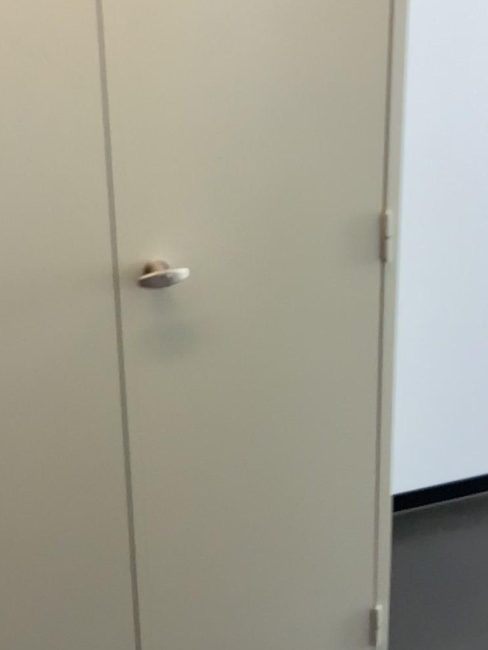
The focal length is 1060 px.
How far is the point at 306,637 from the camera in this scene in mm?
2081

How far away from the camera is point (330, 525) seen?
198 centimetres

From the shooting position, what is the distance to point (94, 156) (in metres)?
1.56

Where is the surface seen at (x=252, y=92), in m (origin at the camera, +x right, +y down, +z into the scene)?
(0.01, -0.36, 1.61)

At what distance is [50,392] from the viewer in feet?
5.53

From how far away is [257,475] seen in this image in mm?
1891

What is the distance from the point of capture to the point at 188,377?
5.80 feet

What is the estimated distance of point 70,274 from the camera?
162 centimetres

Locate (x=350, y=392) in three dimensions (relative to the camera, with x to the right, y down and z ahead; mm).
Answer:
(187, 117, 1889)

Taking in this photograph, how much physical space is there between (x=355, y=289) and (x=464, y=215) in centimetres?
75

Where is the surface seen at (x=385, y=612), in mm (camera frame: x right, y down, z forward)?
(296, 607, 2321)

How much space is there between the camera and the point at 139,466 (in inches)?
70.8

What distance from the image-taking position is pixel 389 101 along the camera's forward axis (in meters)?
1.70
